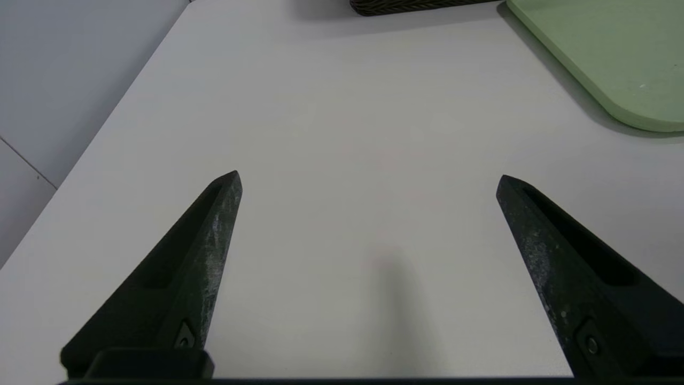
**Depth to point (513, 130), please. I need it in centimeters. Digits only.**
25.6

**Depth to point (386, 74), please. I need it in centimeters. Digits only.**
32.8

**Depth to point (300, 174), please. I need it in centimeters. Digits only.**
24.8

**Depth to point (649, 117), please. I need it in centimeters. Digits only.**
24.5

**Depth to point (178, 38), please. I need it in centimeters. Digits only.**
44.5

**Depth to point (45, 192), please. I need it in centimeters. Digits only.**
27.5

